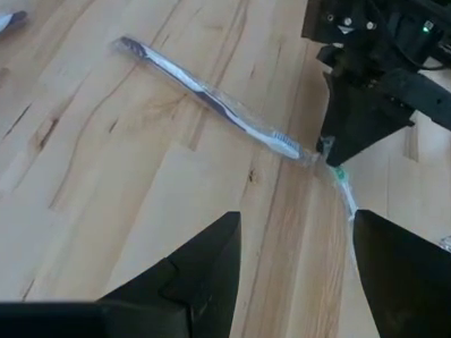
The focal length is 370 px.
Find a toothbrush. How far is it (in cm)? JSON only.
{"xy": [274, 140], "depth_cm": 34.1}
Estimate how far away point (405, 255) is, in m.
0.076
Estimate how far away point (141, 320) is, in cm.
3.9
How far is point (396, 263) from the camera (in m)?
0.078
